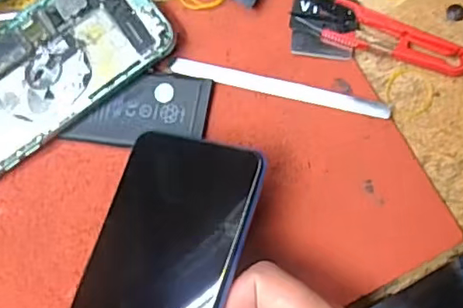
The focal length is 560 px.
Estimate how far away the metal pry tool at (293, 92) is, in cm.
31.6
